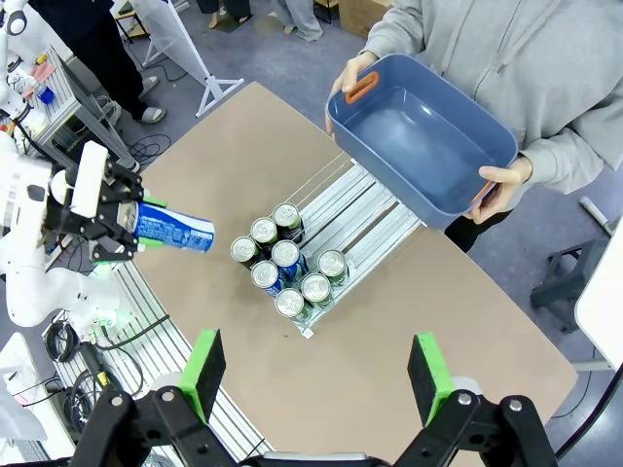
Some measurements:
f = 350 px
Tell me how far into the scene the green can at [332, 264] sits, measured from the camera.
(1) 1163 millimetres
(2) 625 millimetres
2

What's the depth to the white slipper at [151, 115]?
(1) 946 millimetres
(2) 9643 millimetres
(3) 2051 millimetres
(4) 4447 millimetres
3

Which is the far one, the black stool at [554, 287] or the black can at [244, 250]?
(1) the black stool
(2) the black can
1

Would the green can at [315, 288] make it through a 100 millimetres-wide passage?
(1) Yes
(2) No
1

